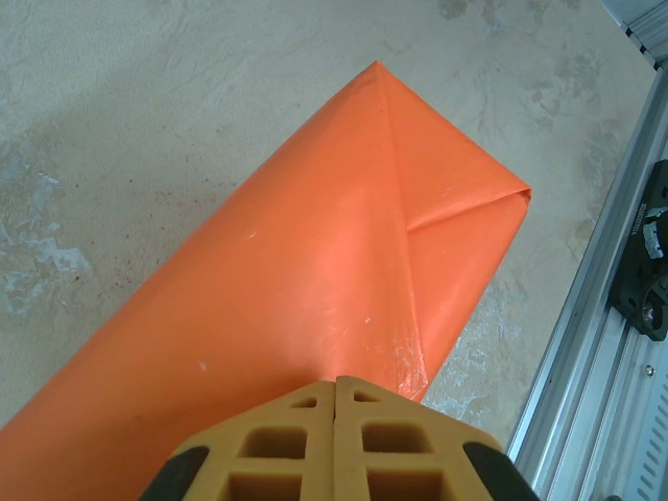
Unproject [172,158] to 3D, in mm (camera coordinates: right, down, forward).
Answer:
(-94, -53, 241)

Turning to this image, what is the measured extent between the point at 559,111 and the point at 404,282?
39.0 centimetres

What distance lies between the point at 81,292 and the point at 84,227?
0.115 ft

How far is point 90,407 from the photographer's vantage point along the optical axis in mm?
78

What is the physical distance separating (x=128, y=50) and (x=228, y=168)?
0.300 feet

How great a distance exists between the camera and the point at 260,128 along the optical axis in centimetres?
26.8

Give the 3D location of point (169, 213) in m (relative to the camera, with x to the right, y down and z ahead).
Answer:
(-0.093, -0.020, 0.235)

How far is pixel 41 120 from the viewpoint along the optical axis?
0.218m

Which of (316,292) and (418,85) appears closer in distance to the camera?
(316,292)

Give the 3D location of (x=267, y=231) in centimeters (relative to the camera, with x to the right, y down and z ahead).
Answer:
(-1.4, -0.4, 9.4)

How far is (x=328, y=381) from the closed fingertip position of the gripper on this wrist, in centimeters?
0.8

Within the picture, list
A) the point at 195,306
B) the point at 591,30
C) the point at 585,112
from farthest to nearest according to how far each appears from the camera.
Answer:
1. the point at 591,30
2. the point at 585,112
3. the point at 195,306

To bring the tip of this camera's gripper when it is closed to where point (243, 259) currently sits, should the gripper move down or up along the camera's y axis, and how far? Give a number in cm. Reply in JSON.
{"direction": "up", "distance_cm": 3.2}

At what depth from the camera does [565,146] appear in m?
0.391

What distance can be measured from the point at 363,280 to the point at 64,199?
0.629 ft

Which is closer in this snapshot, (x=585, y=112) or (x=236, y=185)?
(x=236, y=185)

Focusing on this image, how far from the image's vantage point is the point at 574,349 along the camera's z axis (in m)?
0.343

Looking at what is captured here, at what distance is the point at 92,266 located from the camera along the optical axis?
0.701 feet

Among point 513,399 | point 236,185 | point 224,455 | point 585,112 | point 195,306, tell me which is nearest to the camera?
point 224,455

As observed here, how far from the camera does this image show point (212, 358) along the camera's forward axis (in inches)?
3.35

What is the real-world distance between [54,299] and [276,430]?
0.186 metres

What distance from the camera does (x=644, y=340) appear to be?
1.239ft

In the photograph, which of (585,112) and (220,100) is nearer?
(220,100)

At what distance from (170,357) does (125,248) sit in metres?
0.161

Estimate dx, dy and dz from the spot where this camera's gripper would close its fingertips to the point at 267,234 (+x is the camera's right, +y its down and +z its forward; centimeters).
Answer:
(-1.5, -3.7, 0.1)

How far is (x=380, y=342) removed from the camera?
0.326 ft

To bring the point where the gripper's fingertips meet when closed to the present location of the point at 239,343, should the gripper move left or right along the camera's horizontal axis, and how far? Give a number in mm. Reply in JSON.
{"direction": "left", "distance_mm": 20}
